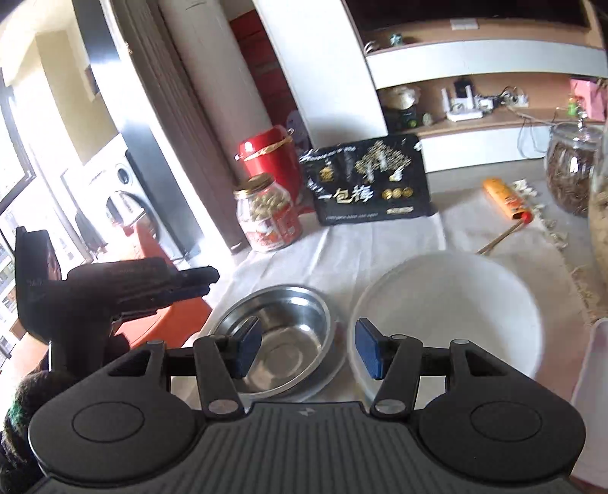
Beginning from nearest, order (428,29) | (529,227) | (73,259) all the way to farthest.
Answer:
(529,227) → (428,29) → (73,259)

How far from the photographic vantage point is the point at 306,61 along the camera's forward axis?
4.297 feet

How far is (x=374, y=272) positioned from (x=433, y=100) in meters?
1.64

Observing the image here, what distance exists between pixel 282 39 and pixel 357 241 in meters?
1.41

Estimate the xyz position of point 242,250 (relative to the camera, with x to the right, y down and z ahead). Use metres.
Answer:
(-0.363, -0.033, 1.580)

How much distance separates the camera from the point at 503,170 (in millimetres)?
1314

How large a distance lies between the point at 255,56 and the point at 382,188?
167.4cm

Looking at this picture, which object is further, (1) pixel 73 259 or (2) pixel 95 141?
(1) pixel 73 259

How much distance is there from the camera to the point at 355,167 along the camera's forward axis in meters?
0.51

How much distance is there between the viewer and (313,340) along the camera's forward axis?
359 mm

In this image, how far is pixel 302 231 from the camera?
624mm

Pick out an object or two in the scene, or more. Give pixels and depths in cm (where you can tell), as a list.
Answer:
- white cloth [342,247]: 52.6 cm
- steel plate [326,384]

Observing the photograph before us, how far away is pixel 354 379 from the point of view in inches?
11.84

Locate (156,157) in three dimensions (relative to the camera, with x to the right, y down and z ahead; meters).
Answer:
(-0.855, -0.561, 1.386)

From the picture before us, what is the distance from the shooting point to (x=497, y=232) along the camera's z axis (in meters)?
0.40

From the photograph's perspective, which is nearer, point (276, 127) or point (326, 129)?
point (276, 127)

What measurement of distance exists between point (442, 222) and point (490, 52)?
4.618 feet

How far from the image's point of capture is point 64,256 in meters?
2.14
